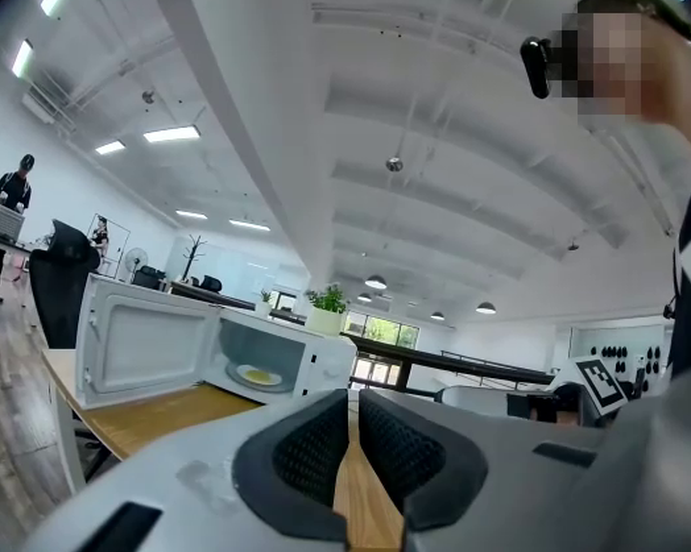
Relative to the camera, point (x=181, y=324) sits at a depth of 0.40 metres.
Taking depth into account, point (x=296, y=221) and point (x=181, y=324) are 2.52 metres apart.
From the look of it, point (x=483, y=240) is 3.90 metres from the camera.
